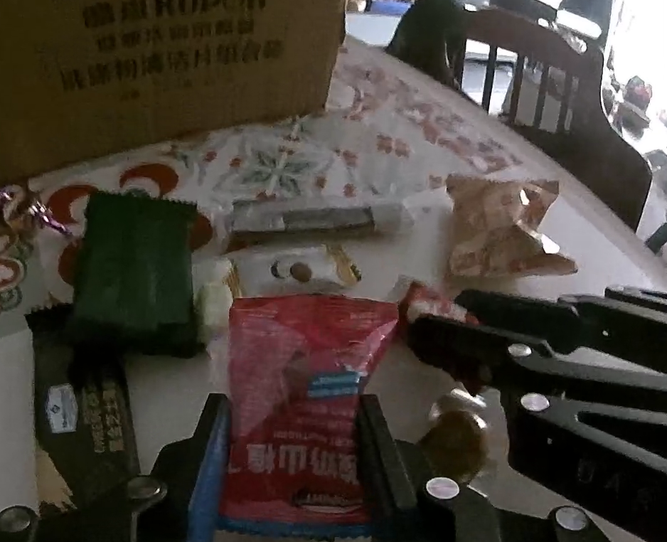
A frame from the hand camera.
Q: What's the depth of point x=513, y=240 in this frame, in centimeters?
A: approx. 19.6 cm
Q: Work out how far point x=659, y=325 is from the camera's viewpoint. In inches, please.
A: approx. 4.8 in
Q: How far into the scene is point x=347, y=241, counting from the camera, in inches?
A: approx. 8.4 in
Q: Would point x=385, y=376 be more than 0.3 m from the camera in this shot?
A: no
